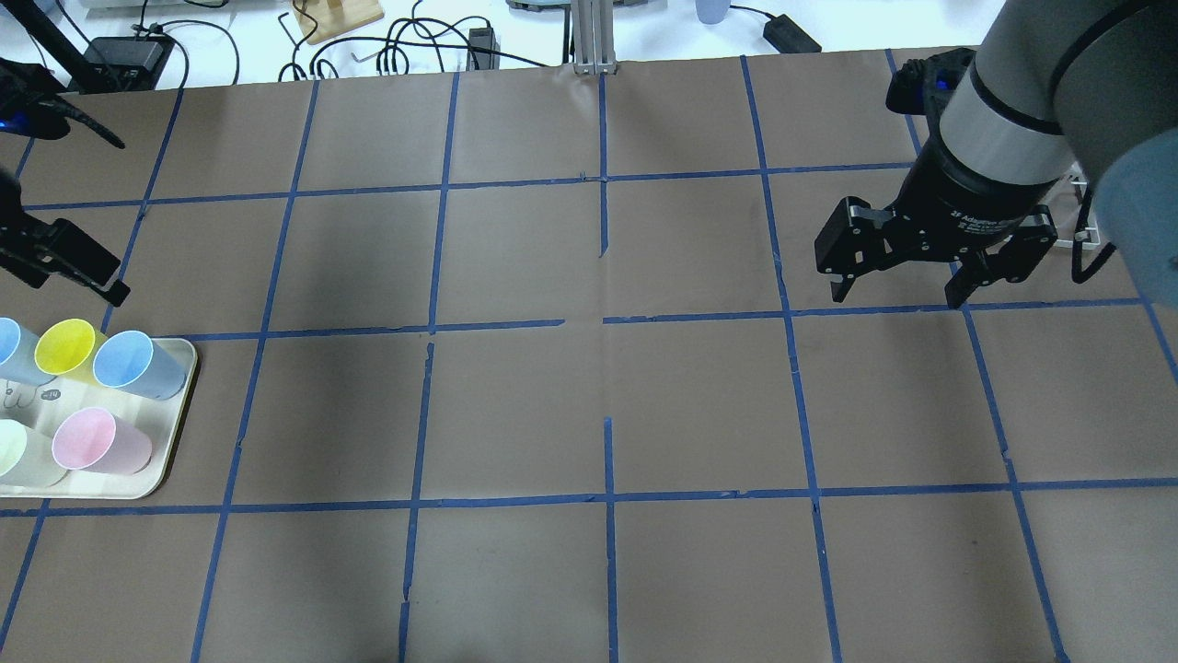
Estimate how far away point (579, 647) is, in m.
0.719
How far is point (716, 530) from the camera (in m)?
0.764
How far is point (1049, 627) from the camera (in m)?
0.703
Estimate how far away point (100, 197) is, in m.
1.030
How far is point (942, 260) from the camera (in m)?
0.466
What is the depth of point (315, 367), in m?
0.878
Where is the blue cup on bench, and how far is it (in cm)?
(710, 12), 119.0 cm
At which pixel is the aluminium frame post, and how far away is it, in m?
(594, 20), 0.973 m
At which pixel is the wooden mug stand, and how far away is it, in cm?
(331, 17), 126.0 cm
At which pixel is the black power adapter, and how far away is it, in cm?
(111, 64), 122.8 cm
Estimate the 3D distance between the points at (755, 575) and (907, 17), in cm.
105.6
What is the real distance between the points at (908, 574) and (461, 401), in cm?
57.7
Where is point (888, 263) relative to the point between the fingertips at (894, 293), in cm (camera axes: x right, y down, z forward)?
-3.3, -1.8, -6.2
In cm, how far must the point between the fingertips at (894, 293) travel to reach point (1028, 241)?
10.5
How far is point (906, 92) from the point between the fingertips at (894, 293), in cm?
16.6
